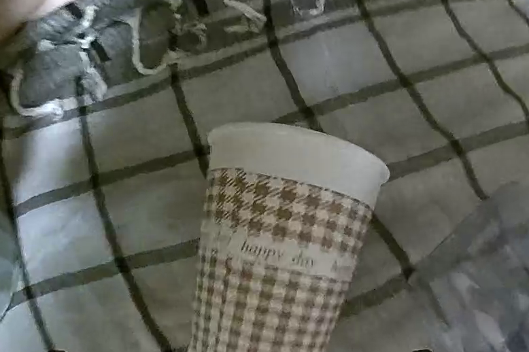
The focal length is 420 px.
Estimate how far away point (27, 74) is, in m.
0.22
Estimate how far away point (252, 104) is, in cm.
22.3
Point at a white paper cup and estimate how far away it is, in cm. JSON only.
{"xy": [290, 196], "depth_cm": 13.2}
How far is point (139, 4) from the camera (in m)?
0.21
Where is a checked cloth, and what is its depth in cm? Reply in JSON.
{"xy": [453, 42], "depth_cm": 21.5}
